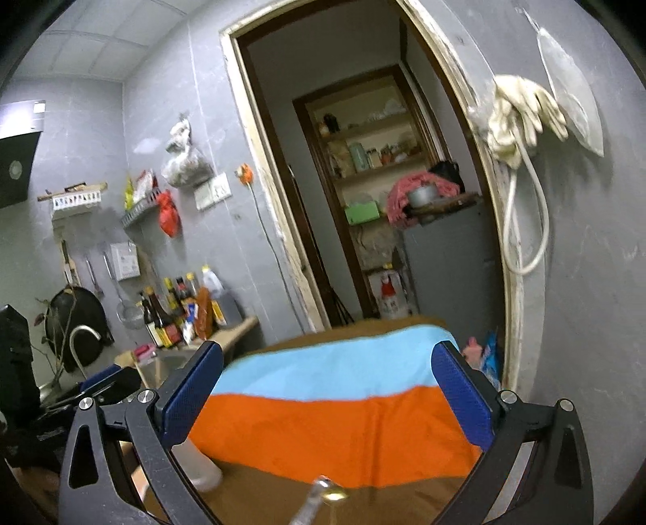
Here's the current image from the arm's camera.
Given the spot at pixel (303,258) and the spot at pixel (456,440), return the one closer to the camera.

The spot at pixel (456,440).

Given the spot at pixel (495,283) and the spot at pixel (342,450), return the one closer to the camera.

The spot at pixel (342,450).

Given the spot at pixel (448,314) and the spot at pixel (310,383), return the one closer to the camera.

The spot at pixel (310,383).

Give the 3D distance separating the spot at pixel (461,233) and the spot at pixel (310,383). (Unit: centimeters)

93.8 cm.

